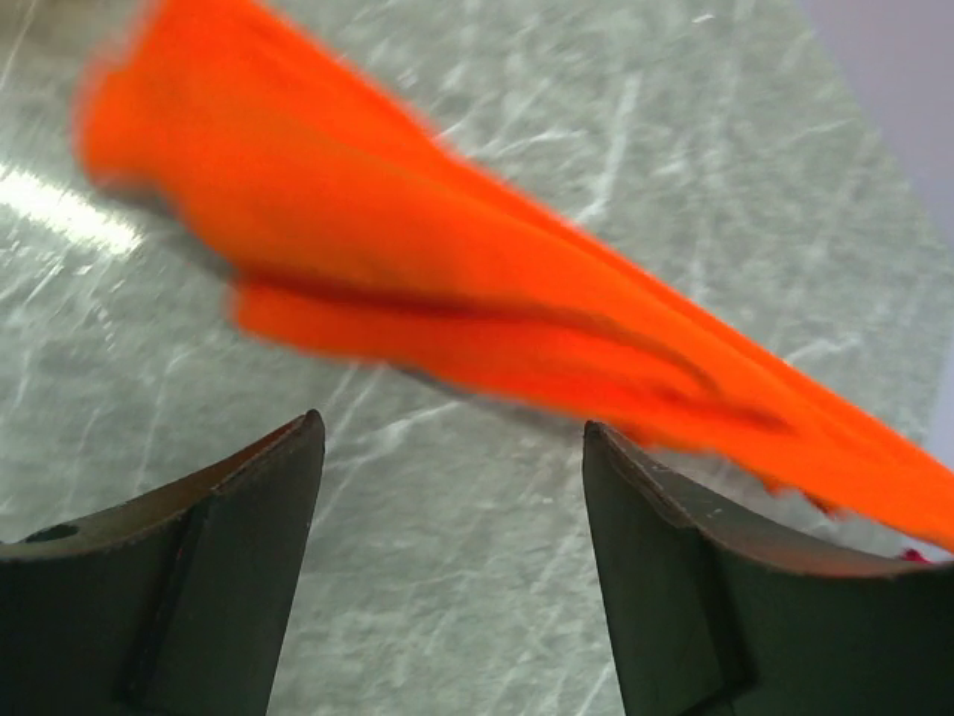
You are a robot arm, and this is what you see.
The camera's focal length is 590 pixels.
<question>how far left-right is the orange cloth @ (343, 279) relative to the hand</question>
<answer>5.4 cm left.</answer>
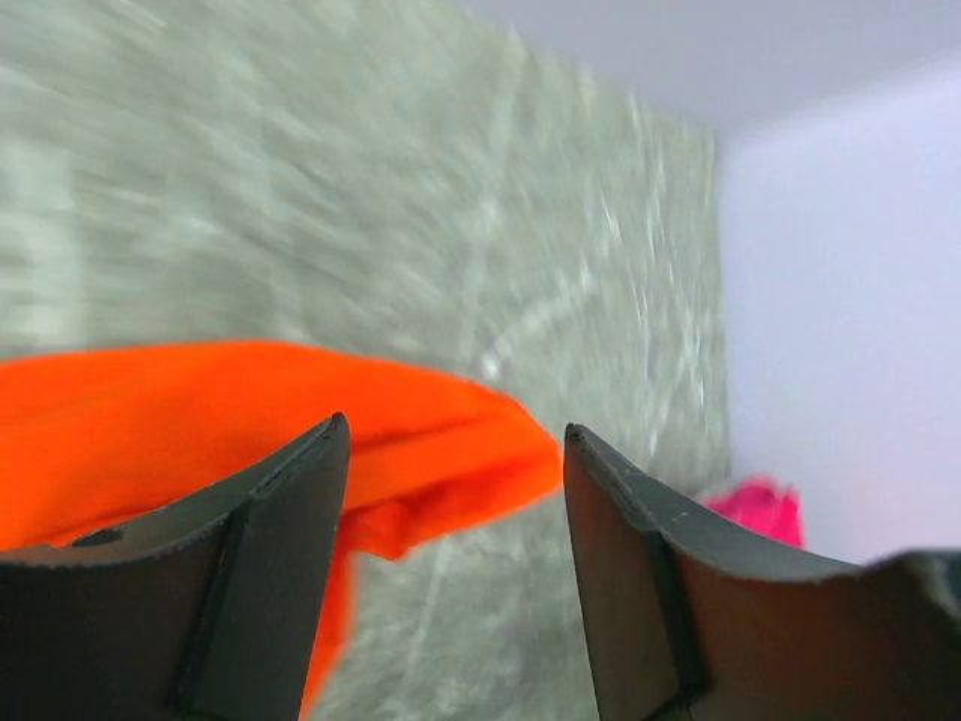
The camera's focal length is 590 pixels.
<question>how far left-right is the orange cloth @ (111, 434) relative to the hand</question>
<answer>15.0 cm left.</answer>
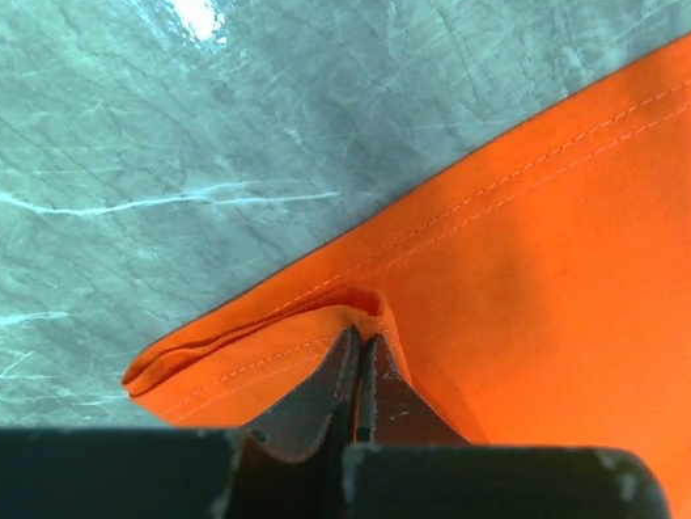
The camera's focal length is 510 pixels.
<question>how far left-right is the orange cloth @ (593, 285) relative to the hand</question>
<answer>7.6 cm right.</answer>
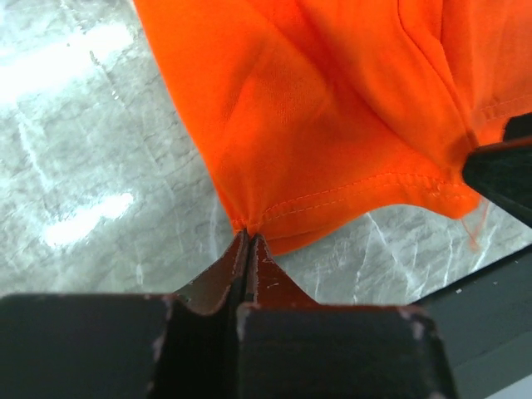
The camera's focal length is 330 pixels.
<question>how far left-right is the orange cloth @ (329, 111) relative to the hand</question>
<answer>3.3 cm right.</answer>
